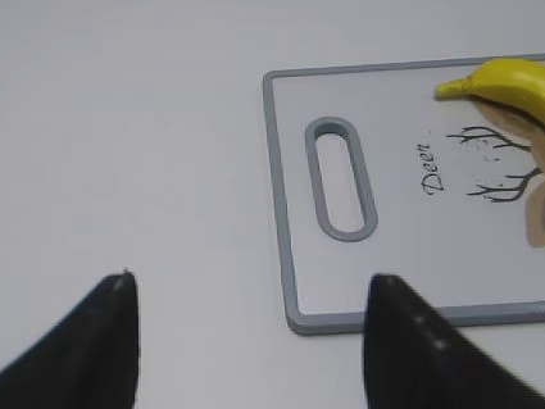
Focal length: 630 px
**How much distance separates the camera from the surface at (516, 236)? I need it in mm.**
About 422 mm

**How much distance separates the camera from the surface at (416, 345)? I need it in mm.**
About 94 mm

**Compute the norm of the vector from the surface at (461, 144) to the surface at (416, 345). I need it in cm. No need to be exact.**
About 40 cm

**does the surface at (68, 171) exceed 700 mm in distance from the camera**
No

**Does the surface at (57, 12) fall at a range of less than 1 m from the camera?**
Yes

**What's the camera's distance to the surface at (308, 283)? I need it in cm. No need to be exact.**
About 40 cm

